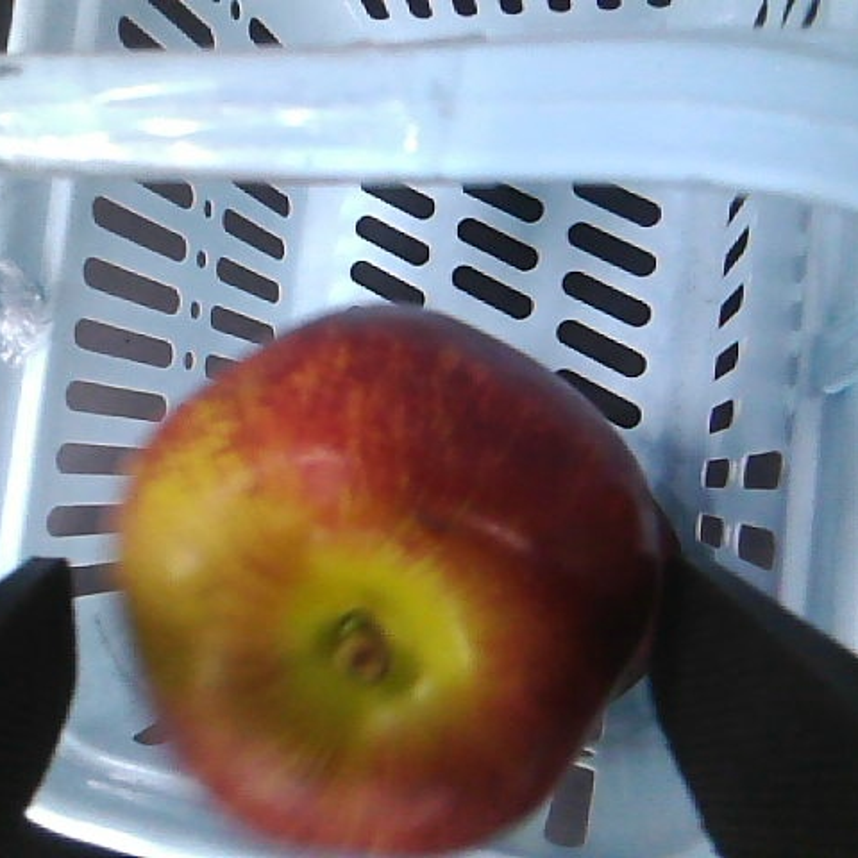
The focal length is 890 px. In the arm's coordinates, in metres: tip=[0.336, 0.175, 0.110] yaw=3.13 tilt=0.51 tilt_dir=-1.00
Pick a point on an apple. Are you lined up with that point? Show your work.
Apple: pixel (394, 580)
Spot straight below the gripper: (366, 629)
Gap right in the image ~ 0.007 m
Gap up in the image ~ 0.008 m
Image right, in the arm's axes = (cos(yaw), sin(yaw)) = (cos(3.13), sin(3.13)) = (-1.000, 0.012)
Image up, in the arm's axes = (-sin(yaw), cos(yaw)) = (-0.012, -1.000)
Move = gap right * image right + gap up * image up = 0.007 * (-1.000, 0.012) + 0.008 * (-0.012, -1.000) = (-0.007, -0.008) m
New position = tip + move = (0.336, 0.175) + (-0.007, -0.008) = (0.329, 0.167) m
Distance to move = sqrt((-0.007)**2 + (-0.008)**2) = 0.011 m
Lined up (within 0.02 m)? 0.011 < 0.02, so yes
